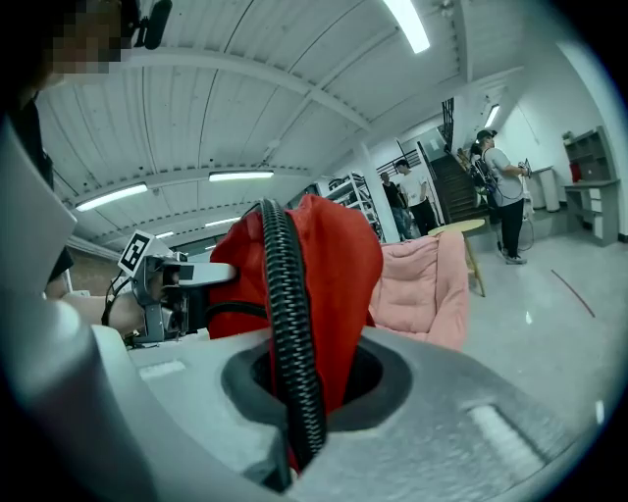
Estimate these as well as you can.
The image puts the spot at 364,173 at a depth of 280 cm.
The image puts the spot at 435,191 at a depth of 343 cm.
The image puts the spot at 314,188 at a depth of 463 cm.
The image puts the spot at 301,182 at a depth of 430 cm.
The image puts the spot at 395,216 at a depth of 295 cm.
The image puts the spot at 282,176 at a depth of 366 cm.
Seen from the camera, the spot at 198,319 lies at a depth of 17 cm.
